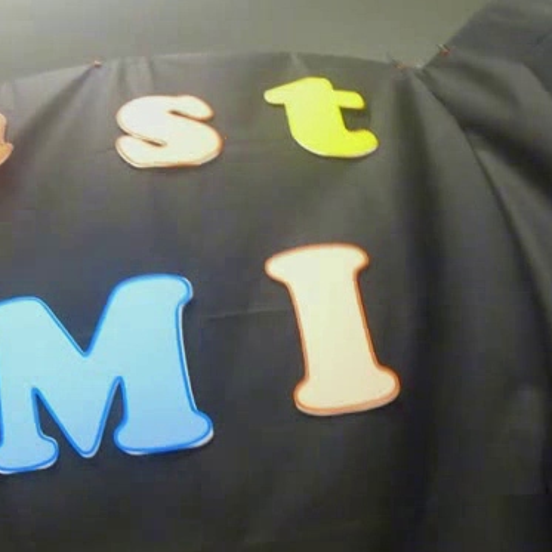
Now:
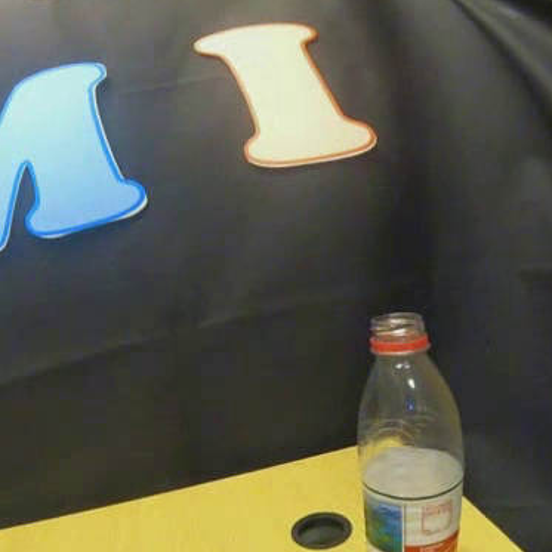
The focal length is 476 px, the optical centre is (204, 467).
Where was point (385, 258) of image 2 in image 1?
[392, 492]
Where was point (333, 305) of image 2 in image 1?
[347, 531]
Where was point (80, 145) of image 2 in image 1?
[164, 370]
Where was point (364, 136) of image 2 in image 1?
[390, 385]
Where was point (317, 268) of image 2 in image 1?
[337, 497]
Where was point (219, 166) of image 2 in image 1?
[273, 401]
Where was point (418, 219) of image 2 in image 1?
[421, 453]
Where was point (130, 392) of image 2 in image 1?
out of view
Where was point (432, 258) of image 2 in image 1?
[428, 485]
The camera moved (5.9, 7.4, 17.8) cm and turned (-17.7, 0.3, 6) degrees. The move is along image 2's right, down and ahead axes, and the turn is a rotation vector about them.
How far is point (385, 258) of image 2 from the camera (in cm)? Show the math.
Match in image 1: (392, 492)
Lens distortion: too large to triangulate
Estimated depth ≈ 47.8 cm
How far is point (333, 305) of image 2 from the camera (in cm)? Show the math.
Match in image 1: (347, 531)
Lens distortion: too large to triangulate
Estimated depth ≈ 50.0 cm
